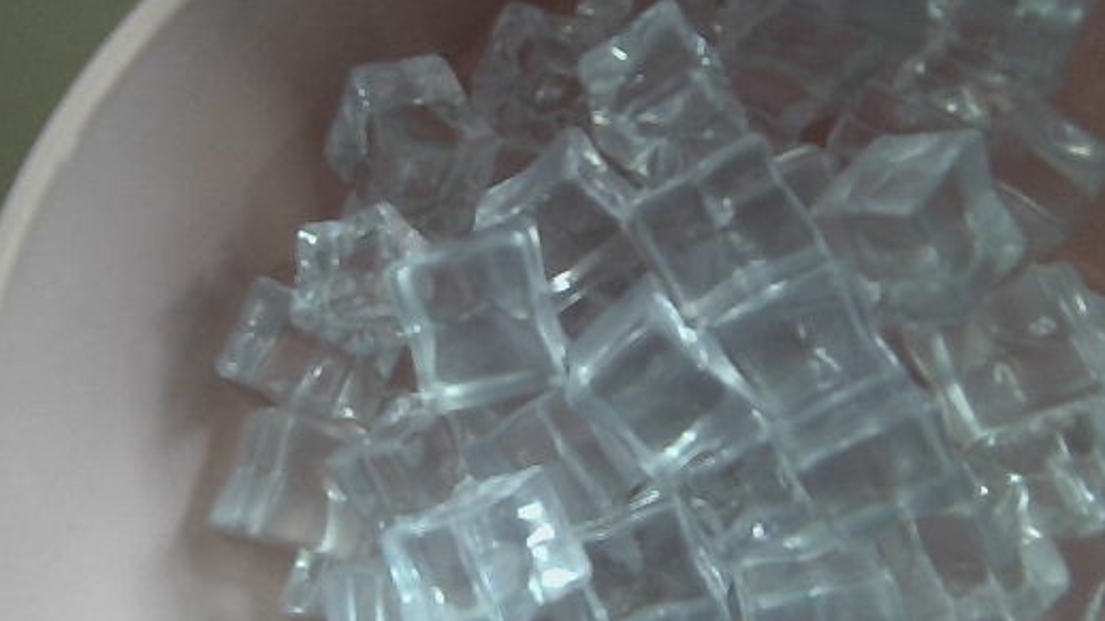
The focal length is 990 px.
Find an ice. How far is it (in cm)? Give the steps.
Pixel: (474, 304)
Opposite edges: (411, 338), (548, 300)
Apparent size = √((548 - 411)² + (338 - 300)²) = 142 px
Actual size ≈ 2.3 cm
Distance = focal length · actual size / apparent size = 990 · 2.3 / 142 = 16.0 cm
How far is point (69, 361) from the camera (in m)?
0.14
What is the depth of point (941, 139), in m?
0.15
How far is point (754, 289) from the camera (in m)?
0.15
